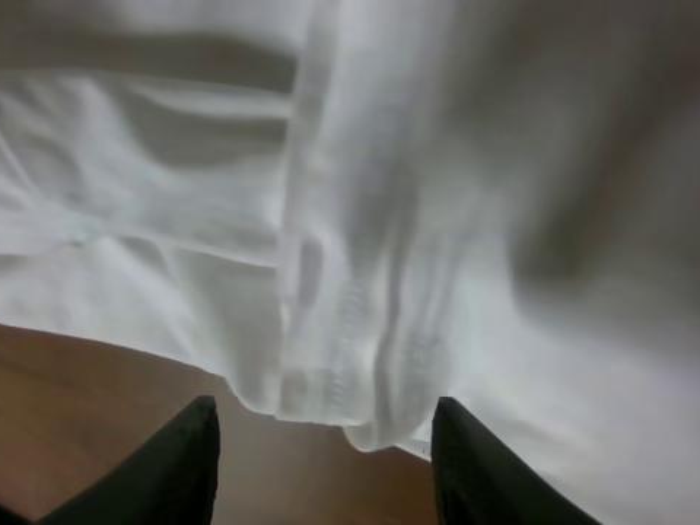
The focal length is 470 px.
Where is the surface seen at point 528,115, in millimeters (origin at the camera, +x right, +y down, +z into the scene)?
(37, -30, 99)

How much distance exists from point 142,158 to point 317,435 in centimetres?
15.1

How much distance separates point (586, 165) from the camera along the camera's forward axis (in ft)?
0.336

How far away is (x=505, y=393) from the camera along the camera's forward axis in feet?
0.447

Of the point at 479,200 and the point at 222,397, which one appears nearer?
the point at 479,200

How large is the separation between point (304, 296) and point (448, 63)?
0.065 meters

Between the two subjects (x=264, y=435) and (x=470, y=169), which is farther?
(x=264, y=435)

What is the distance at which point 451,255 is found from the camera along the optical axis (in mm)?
116

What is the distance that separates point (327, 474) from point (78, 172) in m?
0.178

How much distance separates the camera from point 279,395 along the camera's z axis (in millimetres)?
142

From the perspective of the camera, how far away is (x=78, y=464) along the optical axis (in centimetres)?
27.8

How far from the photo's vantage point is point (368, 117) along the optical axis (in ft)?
0.333

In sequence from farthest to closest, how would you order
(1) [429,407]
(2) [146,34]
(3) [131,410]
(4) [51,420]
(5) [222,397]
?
(4) [51,420] > (3) [131,410] > (5) [222,397] > (1) [429,407] > (2) [146,34]

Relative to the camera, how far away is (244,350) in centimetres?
14.8

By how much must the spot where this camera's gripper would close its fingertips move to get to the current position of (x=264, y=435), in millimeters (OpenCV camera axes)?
(-35, 46, 124)

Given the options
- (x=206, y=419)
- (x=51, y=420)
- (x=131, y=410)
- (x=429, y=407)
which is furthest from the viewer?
(x=51, y=420)

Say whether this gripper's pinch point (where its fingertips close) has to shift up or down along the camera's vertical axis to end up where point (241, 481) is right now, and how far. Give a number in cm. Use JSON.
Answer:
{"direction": "down", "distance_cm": 8.0}

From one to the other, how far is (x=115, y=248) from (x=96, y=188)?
5.1cm

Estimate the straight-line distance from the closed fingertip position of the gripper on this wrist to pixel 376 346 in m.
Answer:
0.037

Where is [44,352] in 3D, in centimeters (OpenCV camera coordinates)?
(-15.3, 4.5, 22.9)

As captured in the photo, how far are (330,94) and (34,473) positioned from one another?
1.091 feet

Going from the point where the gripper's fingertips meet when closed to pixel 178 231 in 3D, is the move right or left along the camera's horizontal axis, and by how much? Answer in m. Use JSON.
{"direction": "left", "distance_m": 0.038}

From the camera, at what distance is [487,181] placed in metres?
0.106

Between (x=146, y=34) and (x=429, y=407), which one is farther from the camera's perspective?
(x=429, y=407)

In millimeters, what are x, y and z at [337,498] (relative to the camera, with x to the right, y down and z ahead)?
(-6, 115, 230)

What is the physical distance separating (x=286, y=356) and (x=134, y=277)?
0.062 m

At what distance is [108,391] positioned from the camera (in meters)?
0.232
